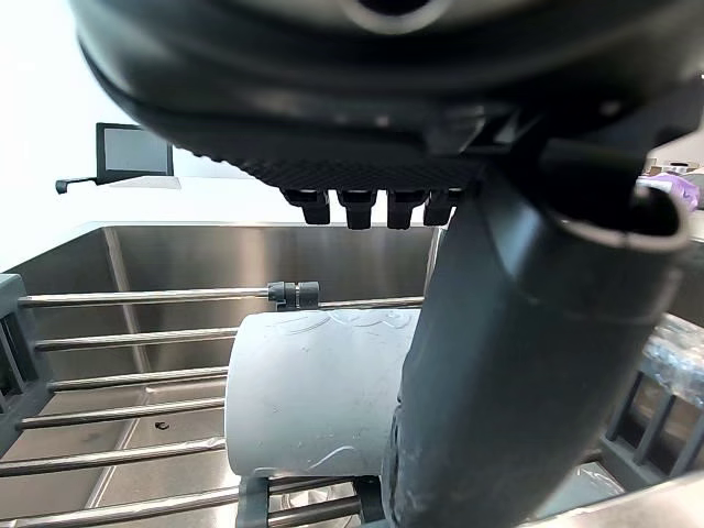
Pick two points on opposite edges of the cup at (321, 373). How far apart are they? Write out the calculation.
True size ≈ 6.7 cm
Endpoints: (321, 311), (321, 475)
Apparent size = 475 - 311 = 164 px
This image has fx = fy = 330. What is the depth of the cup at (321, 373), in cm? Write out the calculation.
Depth = focal length × true size / apparent size = 330 × 6.7 / 164 = 13.5 cm
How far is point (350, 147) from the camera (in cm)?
5.2
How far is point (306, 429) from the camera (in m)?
0.13
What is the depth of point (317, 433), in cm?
12.7
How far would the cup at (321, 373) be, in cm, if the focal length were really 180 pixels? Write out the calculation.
Depth = focal length × true size / apparent size = 180 × 6.7 / 164 = 7.4 cm
